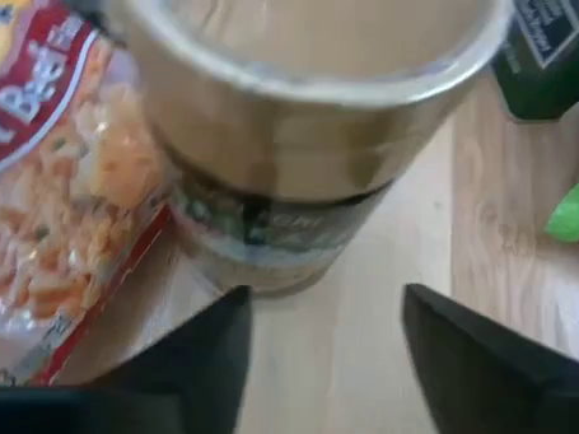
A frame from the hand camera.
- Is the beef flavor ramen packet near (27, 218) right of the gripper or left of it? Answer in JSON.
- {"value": "left"}
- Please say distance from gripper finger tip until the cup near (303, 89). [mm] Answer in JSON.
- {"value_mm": 71}
